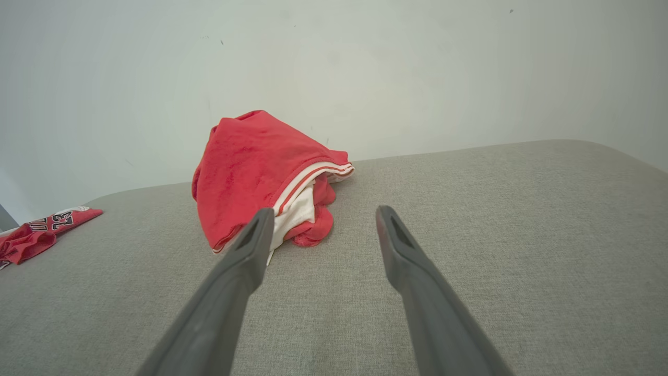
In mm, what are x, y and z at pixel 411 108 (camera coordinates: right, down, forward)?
(164, -218, 559)

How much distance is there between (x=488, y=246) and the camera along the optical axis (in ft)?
0.746

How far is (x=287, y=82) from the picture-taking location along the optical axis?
1.845 feet

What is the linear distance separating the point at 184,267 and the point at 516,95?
66.3cm

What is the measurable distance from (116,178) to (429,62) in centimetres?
91.7

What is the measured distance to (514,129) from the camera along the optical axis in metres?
0.552

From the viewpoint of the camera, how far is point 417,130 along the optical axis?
580mm

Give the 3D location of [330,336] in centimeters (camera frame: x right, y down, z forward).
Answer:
(-0.5, 9.7, 18.9)

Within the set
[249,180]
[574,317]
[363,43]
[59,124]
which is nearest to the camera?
[574,317]

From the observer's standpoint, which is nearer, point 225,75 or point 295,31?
point 295,31

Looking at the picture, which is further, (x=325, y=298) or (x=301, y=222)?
(x=301, y=222)

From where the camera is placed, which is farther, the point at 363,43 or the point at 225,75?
the point at 225,75

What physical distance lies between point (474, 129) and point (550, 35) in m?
0.207

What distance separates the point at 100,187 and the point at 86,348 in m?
0.792

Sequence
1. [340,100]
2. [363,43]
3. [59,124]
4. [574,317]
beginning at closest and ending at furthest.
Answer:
[574,317]
[363,43]
[340,100]
[59,124]

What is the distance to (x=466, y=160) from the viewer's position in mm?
387

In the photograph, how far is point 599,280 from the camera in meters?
0.183

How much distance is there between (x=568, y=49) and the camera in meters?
0.465

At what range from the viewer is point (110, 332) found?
0.733 ft

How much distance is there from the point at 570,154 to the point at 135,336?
57.6 centimetres

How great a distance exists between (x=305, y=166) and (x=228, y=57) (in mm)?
443

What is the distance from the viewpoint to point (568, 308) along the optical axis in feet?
0.562

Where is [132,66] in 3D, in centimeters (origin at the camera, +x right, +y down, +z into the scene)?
(-49.0, -33.8, 58.3)
